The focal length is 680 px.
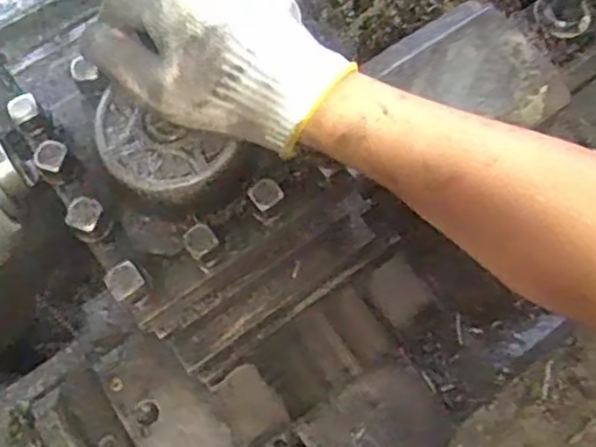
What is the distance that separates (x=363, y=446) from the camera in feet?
1.694

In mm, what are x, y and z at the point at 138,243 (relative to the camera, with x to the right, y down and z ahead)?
(-91, 10, 397)

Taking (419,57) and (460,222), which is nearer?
(460,222)

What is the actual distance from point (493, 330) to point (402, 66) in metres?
0.221

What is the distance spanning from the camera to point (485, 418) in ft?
4.560

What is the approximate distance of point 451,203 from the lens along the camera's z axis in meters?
0.357

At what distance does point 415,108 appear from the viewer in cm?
35.3

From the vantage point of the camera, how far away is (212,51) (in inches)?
12.89

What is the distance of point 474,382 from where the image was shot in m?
0.542

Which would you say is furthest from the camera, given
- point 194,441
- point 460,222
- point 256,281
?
point 194,441

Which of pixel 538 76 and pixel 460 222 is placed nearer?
pixel 460 222

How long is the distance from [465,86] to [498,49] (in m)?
0.041

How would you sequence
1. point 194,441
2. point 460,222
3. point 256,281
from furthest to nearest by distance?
1. point 194,441
2. point 256,281
3. point 460,222

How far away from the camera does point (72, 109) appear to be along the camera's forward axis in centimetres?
42.7

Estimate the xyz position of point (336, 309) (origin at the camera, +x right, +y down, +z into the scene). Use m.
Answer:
(0.030, 0.064, 0.538)

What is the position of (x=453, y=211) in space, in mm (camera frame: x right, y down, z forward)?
(83, -7, 361)

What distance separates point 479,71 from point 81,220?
31.6cm

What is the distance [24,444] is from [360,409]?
260mm

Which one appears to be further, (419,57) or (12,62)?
(12,62)

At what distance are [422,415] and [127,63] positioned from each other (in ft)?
1.119

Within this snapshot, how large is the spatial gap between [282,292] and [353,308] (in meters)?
0.070

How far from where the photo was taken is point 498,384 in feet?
1.773

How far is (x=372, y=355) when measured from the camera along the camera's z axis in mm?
534
